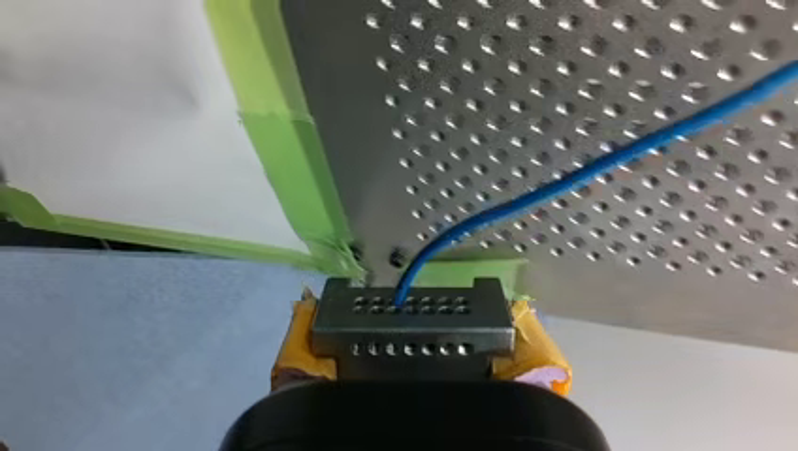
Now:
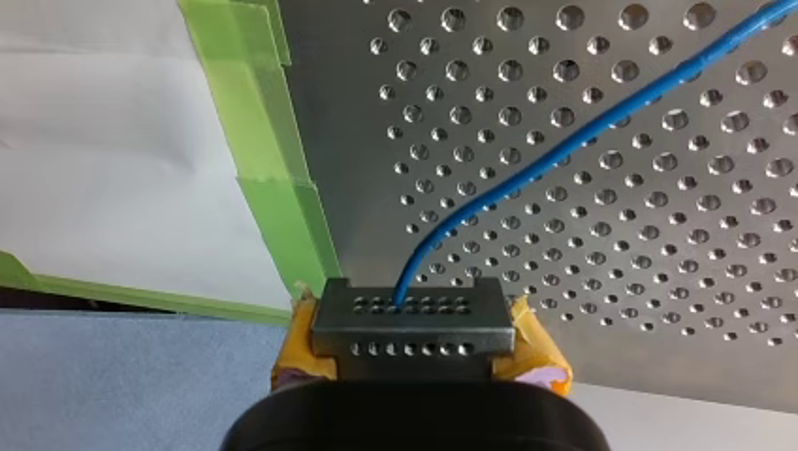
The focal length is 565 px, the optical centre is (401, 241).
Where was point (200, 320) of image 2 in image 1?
[209, 259]
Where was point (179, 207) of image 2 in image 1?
[185, 144]
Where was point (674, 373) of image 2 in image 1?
[663, 309]
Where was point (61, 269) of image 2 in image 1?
[75, 209]
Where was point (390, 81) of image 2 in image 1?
[382, 9]
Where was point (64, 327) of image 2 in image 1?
[80, 266]
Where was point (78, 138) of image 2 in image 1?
[86, 73]
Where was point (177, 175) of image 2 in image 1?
[182, 111]
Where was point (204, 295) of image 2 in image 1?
[211, 234]
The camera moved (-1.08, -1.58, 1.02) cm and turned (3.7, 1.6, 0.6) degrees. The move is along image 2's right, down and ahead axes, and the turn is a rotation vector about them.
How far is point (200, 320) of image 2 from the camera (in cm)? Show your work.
In image 1: (209, 259)
Lens distortion: small
Without the rotation = (209, 259) rotated by (-3.7, -1.6, -0.6) degrees = (191, 298)
Disparity in y = 298 - 320 = -22 px
Pixels from centre = 298 - 241 = 57 px
Depth = (focal length × move down - pixels from centre × move ahead) / disparity = (565 × (-1.58) - 57 × 1.02) / (-22) = (-892.7 - 58.14) / (-22) = -950.84 / (-22) = 43.2 cm
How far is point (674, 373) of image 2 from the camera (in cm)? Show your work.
In image 1: (663, 309)
Lens distortion: small
Without the rotation = (663, 309) rotated by (-3.7, -1.6, -0.6) degrees = (647, 343)
Disparity in y = 343 - 373 = -30 px
Pixels from centre = 343 - 241 = 102 px
Depth = (focal length × move down - pixels from centre × move ahead) / disparity = (565 × (-1.58) - 102 × 1.02) / (-30) = (-892.7 - 104.04) / (-30) = -996.74 / (-30) = 33.2 cm
